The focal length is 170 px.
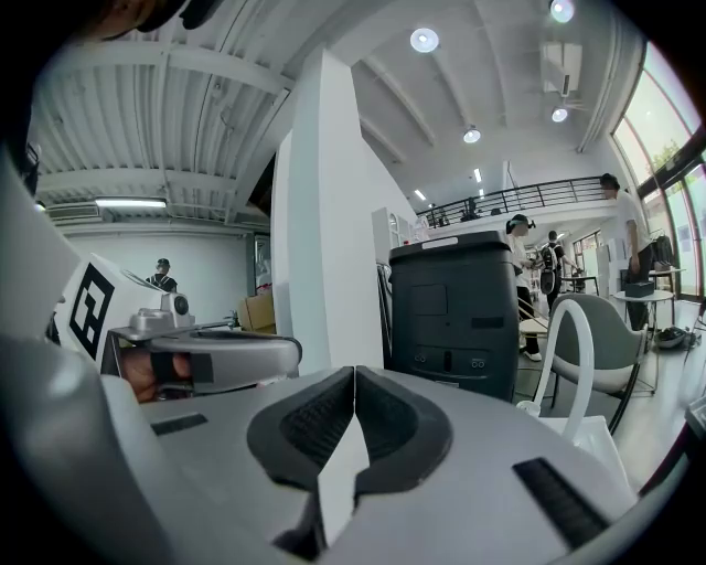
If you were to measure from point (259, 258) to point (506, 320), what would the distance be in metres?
2.390

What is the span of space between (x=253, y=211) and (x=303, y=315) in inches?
118.08

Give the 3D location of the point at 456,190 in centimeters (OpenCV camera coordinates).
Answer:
(363.5, -337.8, 503.8)

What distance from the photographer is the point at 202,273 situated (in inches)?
101.96

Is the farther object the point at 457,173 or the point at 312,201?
the point at 457,173

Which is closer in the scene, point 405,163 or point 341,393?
point 341,393

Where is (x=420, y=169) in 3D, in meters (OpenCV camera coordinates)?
(2.369, -4.155, 5.141)

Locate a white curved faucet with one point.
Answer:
(547, 354)

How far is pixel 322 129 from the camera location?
43.9 cm

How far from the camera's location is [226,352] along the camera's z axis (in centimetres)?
8.5

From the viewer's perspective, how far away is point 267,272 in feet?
6.648

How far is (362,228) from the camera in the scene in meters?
0.551

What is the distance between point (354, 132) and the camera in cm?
56.9

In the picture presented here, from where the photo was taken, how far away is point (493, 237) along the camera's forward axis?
44.8 cm

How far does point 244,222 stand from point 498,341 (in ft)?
13.251

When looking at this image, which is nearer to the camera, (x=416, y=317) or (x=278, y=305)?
(x=416, y=317)

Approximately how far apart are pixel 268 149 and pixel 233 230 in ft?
7.583

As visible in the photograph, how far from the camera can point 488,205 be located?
4389 mm
